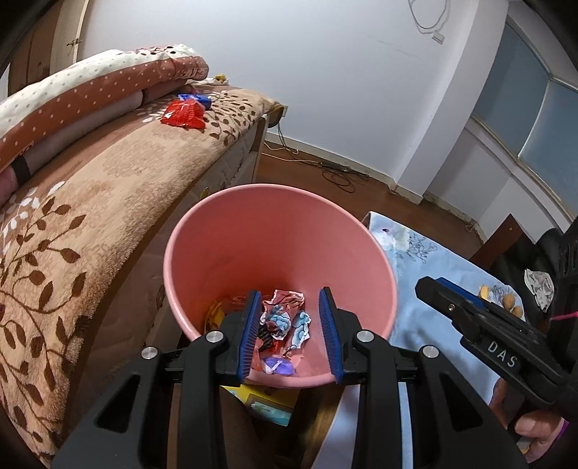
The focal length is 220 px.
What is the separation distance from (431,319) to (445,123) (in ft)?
5.328

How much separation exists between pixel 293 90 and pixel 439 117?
1.082 m

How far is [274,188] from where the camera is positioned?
269mm

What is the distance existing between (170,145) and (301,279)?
12.51 inches

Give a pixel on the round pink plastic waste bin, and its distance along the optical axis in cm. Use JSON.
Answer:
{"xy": [231, 253], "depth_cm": 30.8}

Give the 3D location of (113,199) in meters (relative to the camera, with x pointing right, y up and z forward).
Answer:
(-0.218, 0.047, 0.208)

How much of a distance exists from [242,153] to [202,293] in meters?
0.486

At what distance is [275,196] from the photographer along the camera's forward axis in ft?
0.907

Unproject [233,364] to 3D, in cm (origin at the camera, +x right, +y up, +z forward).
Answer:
(-2.0, -4.5, 6.7)

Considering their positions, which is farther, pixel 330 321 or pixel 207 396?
pixel 330 321

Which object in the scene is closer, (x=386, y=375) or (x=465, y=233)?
(x=386, y=375)

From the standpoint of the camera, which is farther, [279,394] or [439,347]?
[279,394]

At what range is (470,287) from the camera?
0.308 meters

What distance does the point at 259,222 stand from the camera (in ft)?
0.962

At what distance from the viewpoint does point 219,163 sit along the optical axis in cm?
45.4

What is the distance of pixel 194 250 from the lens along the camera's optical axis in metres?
0.228

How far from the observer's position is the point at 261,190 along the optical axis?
0.265 metres

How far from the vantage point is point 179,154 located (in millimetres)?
310
